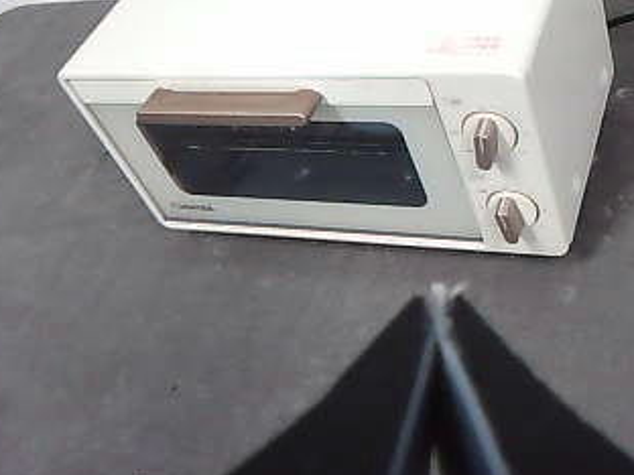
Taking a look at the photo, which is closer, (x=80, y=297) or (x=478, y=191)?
(x=478, y=191)

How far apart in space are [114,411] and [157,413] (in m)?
0.037

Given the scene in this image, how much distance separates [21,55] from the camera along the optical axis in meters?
1.157

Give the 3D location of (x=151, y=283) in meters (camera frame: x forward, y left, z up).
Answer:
(0.813, 0.138, -0.037)

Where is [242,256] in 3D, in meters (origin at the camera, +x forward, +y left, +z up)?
(0.796, 0.062, -0.016)

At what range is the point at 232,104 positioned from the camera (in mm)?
625

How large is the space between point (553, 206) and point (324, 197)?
0.178m

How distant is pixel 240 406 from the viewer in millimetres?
695

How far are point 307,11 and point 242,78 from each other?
0.236 feet

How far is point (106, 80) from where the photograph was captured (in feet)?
2.224

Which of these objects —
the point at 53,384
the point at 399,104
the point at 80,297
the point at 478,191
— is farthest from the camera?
the point at 80,297

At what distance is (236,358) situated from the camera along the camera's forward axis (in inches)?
28.62

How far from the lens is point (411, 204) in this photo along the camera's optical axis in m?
0.669

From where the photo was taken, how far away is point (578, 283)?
2.175ft

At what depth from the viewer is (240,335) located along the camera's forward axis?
739 mm

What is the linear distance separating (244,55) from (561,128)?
0.225 metres

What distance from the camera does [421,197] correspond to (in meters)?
0.660

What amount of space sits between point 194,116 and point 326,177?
0.350ft

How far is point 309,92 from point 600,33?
10.15 inches

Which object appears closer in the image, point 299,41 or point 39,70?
point 299,41

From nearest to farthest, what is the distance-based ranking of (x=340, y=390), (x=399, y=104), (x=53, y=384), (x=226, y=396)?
1. (x=340, y=390)
2. (x=399, y=104)
3. (x=226, y=396)
4. (x=53, y=384)

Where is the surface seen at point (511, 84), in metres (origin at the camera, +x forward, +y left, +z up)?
(0.537, -0.116, 0.092)

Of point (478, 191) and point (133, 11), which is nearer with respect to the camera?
point (478, 191)
